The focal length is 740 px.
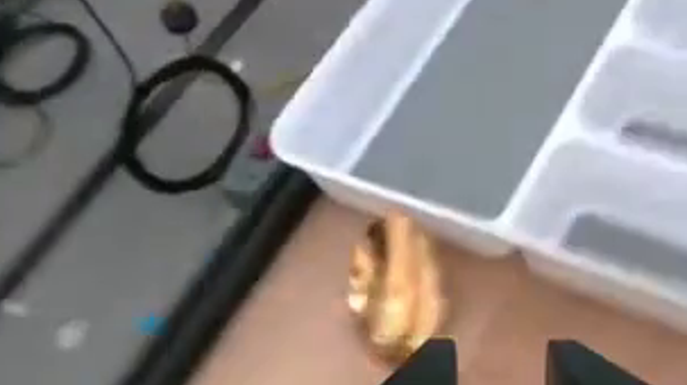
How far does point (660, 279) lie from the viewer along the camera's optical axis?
294mm

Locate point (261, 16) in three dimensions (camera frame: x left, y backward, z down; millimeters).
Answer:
(195, -1920, -437)

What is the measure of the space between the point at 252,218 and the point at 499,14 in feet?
0.591

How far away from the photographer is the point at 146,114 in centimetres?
169.6

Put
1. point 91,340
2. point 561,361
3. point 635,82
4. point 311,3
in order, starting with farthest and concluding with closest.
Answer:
point 311,3 → point 91,340 → point 635,82 → point 561,361

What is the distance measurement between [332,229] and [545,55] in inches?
5.79

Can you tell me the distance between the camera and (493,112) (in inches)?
14.77

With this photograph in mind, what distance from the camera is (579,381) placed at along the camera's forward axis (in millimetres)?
85

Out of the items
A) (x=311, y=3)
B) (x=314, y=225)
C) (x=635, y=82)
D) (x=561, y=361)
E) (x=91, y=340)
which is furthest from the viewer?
(x=311, y=3)

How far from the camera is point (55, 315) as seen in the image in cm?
156.1

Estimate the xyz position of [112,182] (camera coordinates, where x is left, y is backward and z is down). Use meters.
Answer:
(0.510, -1.741, -0.019)

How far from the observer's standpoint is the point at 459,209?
346 millimetres

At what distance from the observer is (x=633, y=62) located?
0.316m

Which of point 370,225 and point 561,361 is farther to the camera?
point 370,225

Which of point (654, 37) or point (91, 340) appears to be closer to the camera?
point (654, 37)

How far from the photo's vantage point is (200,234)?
1.564 meters

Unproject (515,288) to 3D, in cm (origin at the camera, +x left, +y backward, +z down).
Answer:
(-7.7, -31.7, 4.3)

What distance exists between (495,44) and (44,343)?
1.364 metres

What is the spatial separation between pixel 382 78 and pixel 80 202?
1.475 metres

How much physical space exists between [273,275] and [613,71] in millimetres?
185

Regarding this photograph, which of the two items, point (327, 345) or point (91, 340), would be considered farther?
point (91, 340)

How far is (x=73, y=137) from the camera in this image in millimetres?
1876

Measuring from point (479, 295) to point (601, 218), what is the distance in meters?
0.065
